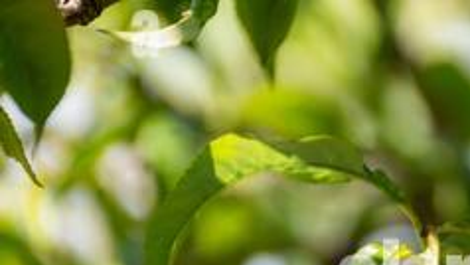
Operator: What's the depth of the spot at (275,157) in this frame? Report lengths in m.
Robot: 0.716
Operator: What depth would a depth sensor at the camera report for the elongated leaf near (232,171)? Report lengths in m.
Robot: 0.710
Operator: the camera and the spot at (465,240) less than 1m apart?
Robot: Yes.
Operator: How far off is the spot at (206,0) from whoever took this picture? Report lengths in m.
Robot: 0.691
